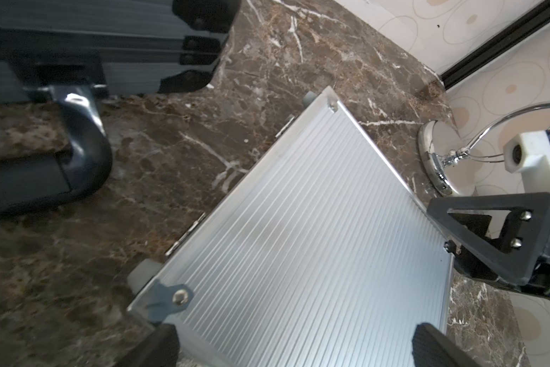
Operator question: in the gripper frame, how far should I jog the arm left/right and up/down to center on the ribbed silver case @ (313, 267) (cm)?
Right 1.5 cm, then down 3.5 cm.
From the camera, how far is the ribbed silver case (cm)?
About 18.1 cm.
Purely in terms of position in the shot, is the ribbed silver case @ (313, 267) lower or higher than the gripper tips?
Higher.
